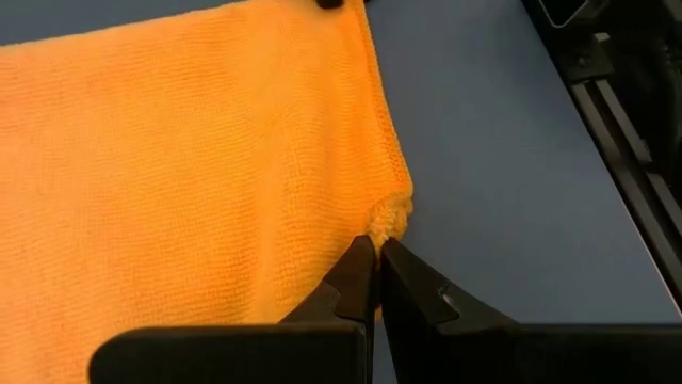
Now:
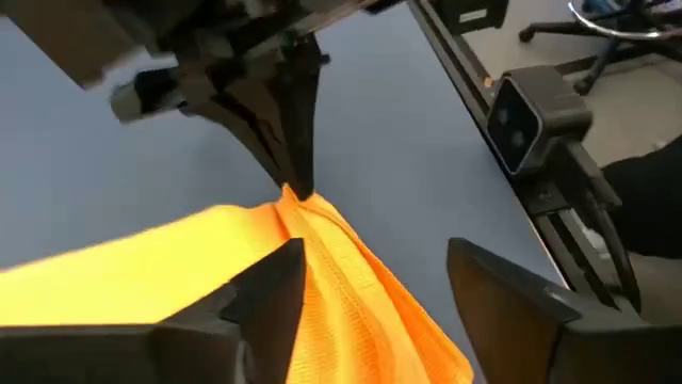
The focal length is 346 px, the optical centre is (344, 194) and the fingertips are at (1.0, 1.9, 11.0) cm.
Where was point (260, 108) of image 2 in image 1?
out of view
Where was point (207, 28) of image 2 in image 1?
out of view
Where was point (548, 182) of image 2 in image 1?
[591, 45]
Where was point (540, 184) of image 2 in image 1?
[580, 49]
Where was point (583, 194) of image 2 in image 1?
[655, 47]
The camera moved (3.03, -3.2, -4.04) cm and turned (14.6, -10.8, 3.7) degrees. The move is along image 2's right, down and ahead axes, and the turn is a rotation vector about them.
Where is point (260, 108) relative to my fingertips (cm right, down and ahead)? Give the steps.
Match in image 1: out of view, so can't triangulate
Depth by eye ≈ 17.7 cm
Right of the camera = (x - centre x) × depth / focal length = (260 - 344) × 17.7 / 346 = -4.3 cm
Down from the camera = (y - centre y) × depth / focal length = (108 - 194) × 17.7 / 346 = -4.4 cm
From the fingertips = (right, down, depth) - fingertips = (-4.3, -4.4, 17.7) - (1.0, 1.9, 11.0) = (-5.3, -6.3, 6.7) cm
Between the fingers? no
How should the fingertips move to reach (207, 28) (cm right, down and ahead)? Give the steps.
Match in image 1: out of view, so can't triangulate
Depth by eye ≈ 15.4 cm
Right of the camera ≈ -6.2 cm
Down from the camera ≈ -7.5 cm
From the fingertips = (right, down, depth) - fingertips = (-6.2, -7.5, 15.4) - (1.0, 1.9, 11.0) = (-7.2, -9.4, 4.4) cm
Between the fingers? no
